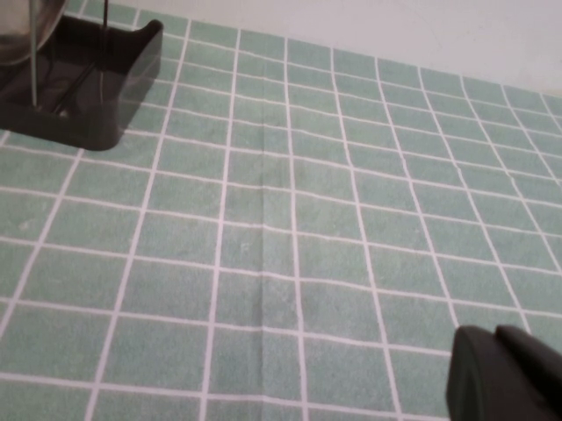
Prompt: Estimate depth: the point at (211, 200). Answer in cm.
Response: 36.1 cm

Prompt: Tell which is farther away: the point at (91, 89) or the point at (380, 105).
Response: The point at (380, 105)

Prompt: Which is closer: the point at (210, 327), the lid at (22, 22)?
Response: The point at (210, 327)

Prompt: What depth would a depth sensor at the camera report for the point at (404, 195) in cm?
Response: 42.0 cm

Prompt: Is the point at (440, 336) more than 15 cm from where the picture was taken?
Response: Yep

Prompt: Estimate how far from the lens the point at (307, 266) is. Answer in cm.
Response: 33.9 cm

